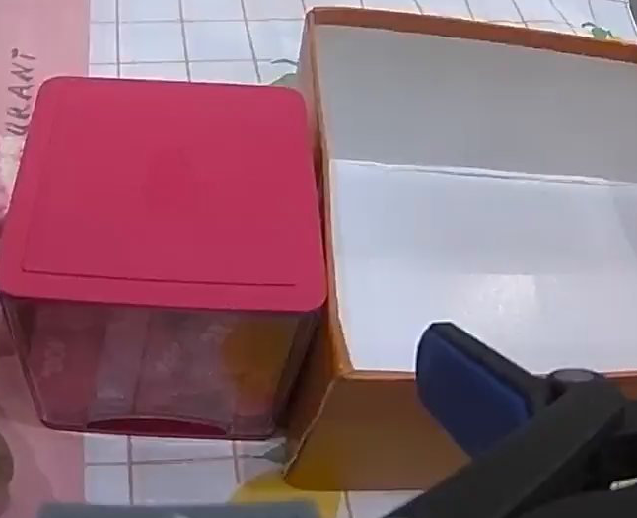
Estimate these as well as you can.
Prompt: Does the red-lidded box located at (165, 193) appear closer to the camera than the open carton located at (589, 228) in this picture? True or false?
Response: True.

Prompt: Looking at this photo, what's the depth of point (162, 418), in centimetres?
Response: ~33.1 centimetres.

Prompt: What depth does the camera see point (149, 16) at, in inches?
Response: ~20.9 inches.

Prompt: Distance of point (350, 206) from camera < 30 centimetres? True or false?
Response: False.

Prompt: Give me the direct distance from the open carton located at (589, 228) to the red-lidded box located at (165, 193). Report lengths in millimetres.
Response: ~307 millimetres.

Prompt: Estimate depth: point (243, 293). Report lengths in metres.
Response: ~0.261 metres.

